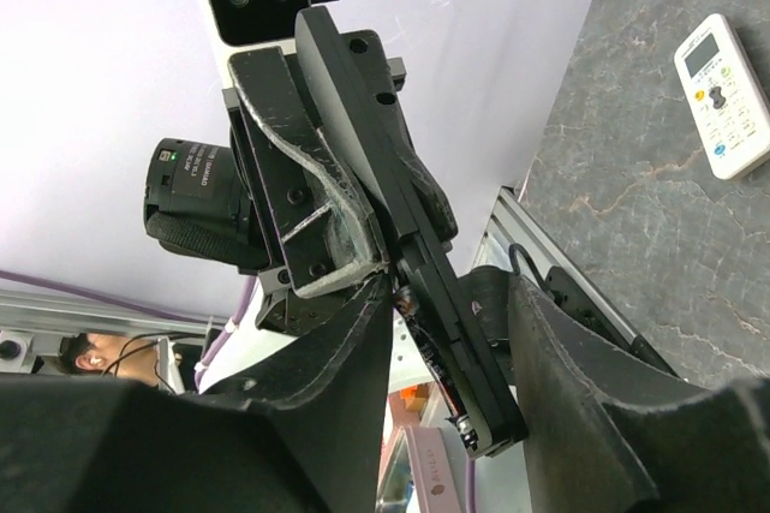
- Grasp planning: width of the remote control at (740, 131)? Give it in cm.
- about 4.8 cm
